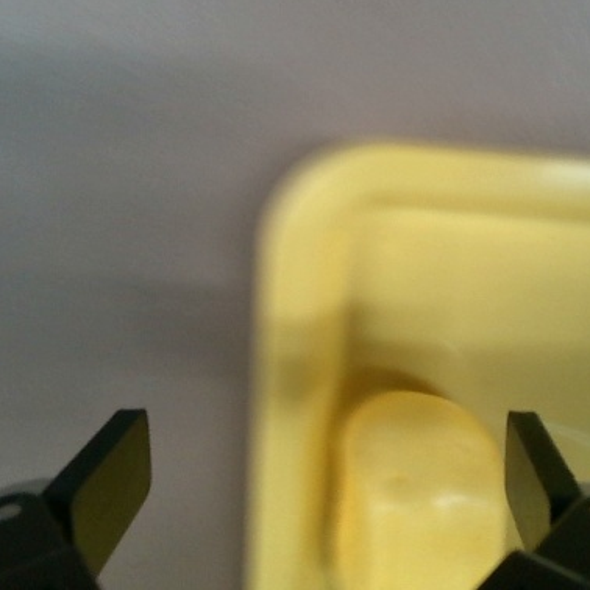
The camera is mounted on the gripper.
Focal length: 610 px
Prompt: In 3D, how far are the fingertips from the potato at (x=412, y=484)? Use m. Format: JSON
Response: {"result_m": 0.06}

